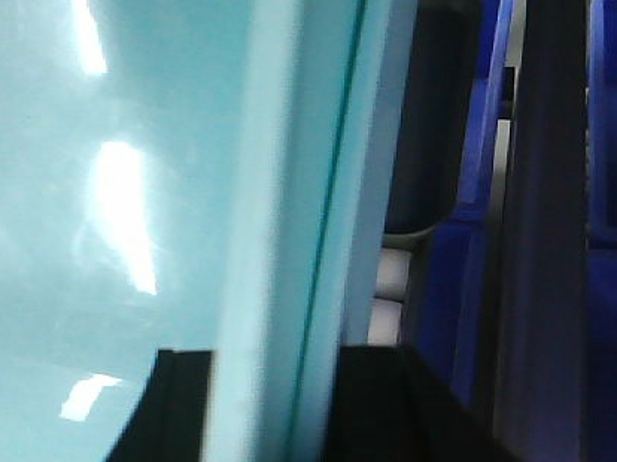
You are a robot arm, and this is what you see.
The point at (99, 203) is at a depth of 7 inches.
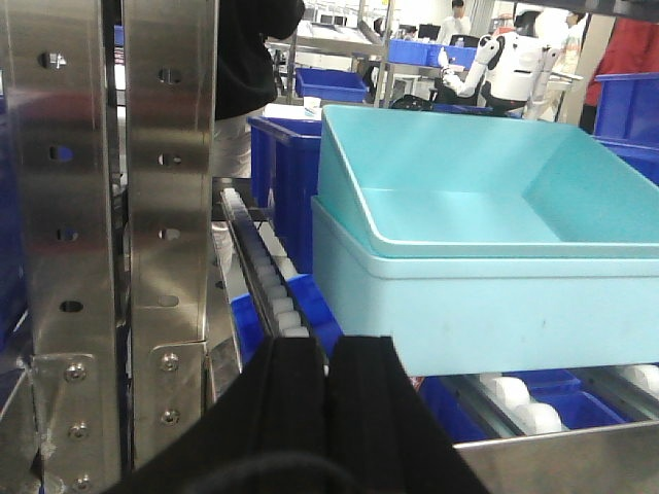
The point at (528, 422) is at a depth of 15 inches.
